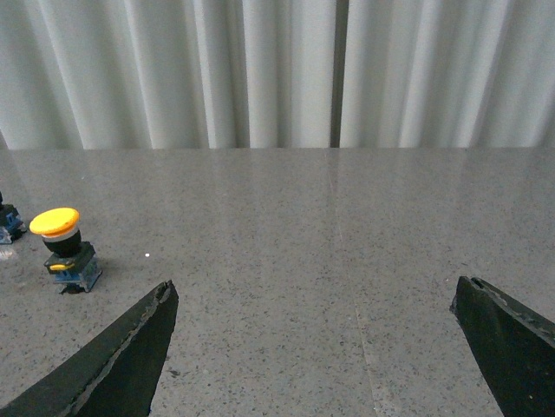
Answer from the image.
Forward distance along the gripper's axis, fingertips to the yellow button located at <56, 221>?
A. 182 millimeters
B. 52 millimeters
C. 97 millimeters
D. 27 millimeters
A
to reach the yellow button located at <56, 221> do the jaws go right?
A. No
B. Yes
A
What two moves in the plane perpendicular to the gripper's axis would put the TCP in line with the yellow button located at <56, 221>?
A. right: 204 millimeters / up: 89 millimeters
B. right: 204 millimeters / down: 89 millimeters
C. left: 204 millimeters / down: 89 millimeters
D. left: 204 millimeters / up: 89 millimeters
C
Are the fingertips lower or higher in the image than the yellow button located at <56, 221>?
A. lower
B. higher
A
